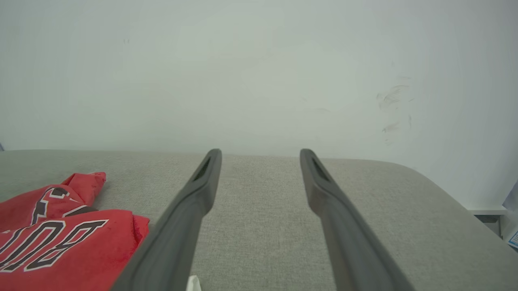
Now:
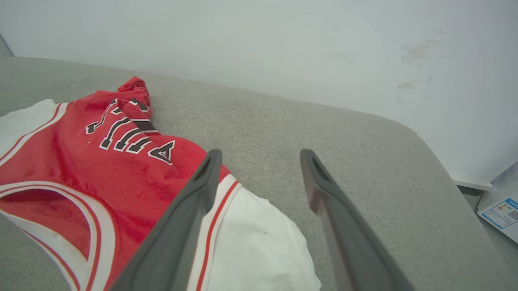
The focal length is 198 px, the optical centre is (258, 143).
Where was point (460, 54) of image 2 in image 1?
[429, 93]
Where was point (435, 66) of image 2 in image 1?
[411, 107]
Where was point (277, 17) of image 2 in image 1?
[261, 88]
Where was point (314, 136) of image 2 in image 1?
hidden
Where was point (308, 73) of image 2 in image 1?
[298, 130]
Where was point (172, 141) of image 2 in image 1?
hidden
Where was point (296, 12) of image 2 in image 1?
[277, 82]
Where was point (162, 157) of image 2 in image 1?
hidden
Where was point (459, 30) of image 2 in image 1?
[421, 74]
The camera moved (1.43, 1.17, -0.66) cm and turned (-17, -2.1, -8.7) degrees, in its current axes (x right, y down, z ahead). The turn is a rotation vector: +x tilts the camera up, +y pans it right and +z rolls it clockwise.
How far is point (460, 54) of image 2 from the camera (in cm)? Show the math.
In image 1: (429, 93)
Lens distortion: too large to triangulate
Estimated depth ~ 47.3 cm
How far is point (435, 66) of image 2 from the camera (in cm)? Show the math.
In image 1: (411, 107)
Lens distortion: too large to triangulate
Estimated depth ~ 50.2 cm
